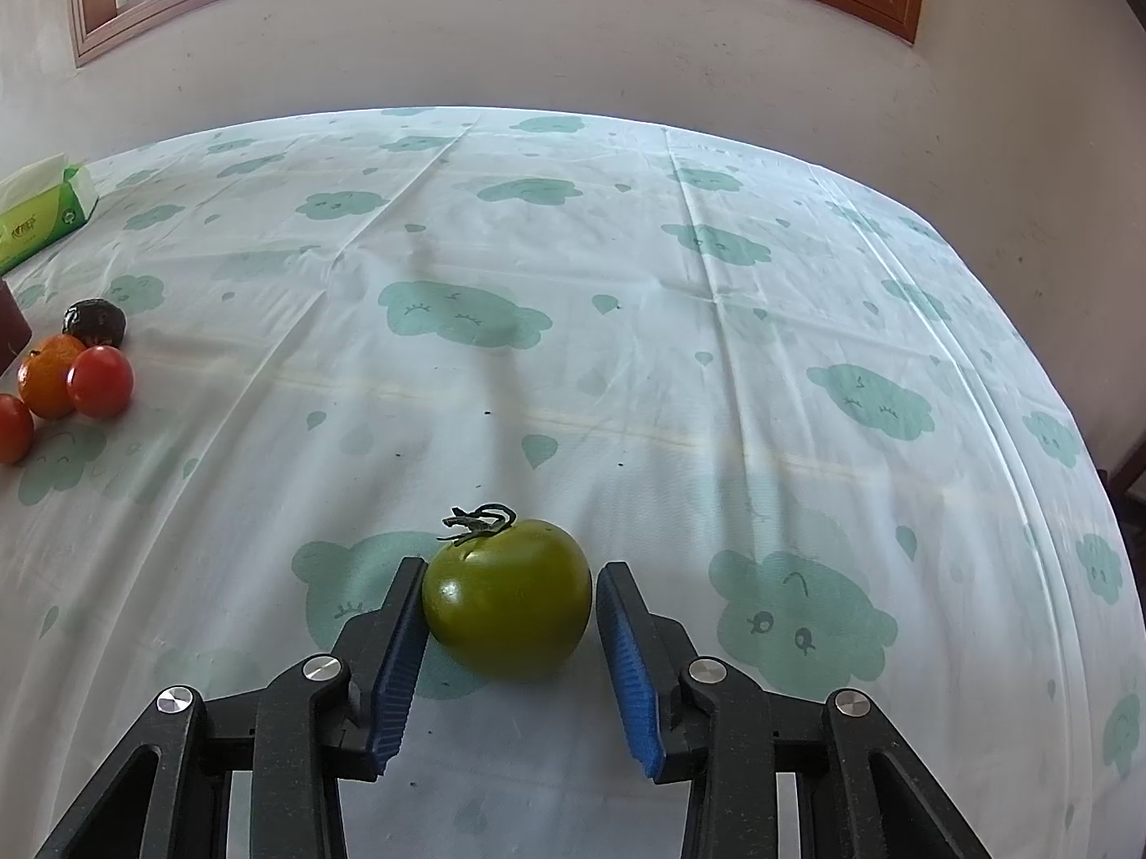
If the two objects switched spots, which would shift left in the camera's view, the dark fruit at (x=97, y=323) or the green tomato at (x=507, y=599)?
the green tomato
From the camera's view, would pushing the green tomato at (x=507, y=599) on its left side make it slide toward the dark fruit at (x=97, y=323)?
no
